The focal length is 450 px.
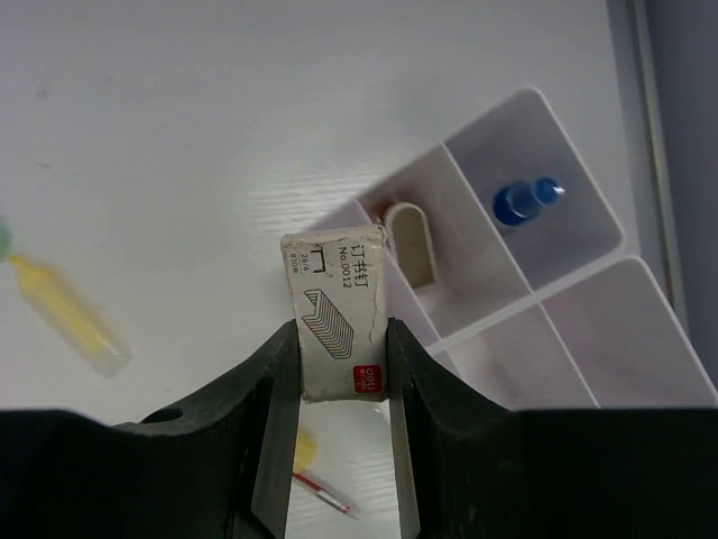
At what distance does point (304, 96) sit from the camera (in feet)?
1.10

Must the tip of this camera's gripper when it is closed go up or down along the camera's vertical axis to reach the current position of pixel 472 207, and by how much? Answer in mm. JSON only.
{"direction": "up", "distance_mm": 54}

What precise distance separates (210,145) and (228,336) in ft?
0.46

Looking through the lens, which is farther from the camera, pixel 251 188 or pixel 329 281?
pixel 251 188

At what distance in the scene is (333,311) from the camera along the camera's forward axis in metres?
0.13

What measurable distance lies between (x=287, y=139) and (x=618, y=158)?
278mm

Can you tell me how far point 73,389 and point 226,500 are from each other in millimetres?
290

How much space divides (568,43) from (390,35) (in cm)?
15.5

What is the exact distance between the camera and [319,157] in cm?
33.4

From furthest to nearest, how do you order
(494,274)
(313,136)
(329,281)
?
(313,136) > (494,274) > (329,281)

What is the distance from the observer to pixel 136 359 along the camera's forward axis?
1.000ft

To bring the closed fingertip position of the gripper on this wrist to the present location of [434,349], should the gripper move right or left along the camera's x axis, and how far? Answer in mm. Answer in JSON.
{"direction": "right", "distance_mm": 45}

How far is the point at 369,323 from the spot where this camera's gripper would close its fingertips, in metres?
0.02

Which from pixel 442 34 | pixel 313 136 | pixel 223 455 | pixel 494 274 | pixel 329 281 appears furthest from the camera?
pixel 442 34

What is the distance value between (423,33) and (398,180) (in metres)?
0.18

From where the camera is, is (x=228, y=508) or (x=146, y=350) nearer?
(x=228, y=508)

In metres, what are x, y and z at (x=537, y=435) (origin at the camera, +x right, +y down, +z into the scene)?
(0.014, 0.013, 0.035)

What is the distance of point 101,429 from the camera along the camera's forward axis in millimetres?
41

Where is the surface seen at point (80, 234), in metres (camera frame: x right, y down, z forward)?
(-0.195, -0.027, 0.305)

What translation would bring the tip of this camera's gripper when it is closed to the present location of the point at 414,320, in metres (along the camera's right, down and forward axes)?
(0.035, 0.007, 0.098)

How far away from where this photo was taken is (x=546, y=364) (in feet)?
0.83

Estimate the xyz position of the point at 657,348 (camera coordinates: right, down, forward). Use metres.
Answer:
(0.156, 0.040, 0.231)

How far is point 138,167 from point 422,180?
0.664 feet

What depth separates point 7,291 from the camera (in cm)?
29.5

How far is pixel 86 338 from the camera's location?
0.29 metres

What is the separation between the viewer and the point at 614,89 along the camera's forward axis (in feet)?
1.24

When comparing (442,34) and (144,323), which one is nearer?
(144,323)
